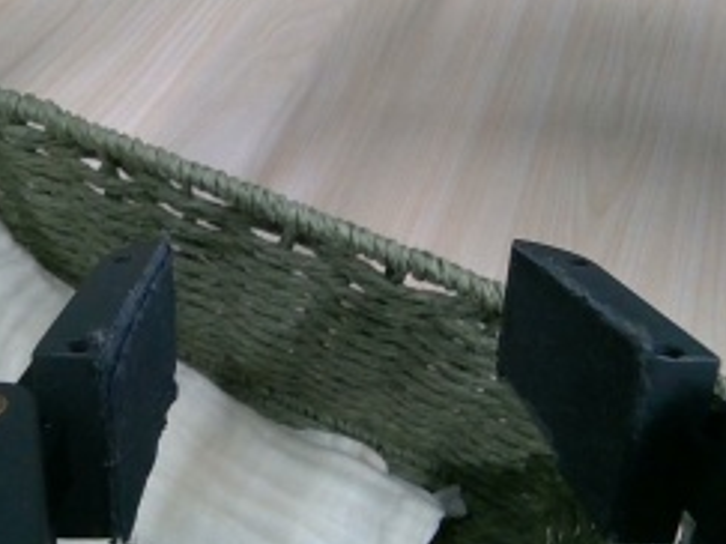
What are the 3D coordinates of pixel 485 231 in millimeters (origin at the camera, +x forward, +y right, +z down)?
(309, 55, -19)

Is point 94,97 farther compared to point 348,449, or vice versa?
point 94,97

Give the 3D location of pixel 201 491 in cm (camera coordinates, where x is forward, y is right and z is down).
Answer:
(21.0, -5.3, 7.2)

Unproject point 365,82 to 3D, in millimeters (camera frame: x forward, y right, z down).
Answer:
(345, 1, -101)

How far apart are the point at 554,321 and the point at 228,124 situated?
0.254m

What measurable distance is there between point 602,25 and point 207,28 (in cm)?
23.2

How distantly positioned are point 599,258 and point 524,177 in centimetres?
5.2

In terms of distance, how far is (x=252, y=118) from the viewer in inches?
12.61

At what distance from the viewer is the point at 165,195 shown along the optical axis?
0.524 ft

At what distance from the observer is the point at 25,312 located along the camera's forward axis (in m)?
0.198

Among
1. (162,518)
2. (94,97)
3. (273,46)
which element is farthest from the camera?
(273,46)

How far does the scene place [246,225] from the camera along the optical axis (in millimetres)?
158

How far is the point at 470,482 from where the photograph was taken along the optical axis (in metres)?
0.221

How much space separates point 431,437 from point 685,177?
0.219 metres

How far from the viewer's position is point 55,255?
0.200 meters

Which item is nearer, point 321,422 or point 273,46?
point 321,422

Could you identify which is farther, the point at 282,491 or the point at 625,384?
the point at 282,491

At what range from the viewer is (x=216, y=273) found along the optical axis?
180 millimetres

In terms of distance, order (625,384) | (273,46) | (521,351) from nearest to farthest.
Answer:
(625,384) → (521,351) → (273,46)

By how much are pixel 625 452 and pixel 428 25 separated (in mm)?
338

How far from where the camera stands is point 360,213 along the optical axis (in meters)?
0.302

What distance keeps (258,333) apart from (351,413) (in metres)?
0.044

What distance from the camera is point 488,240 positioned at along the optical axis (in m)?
0.307
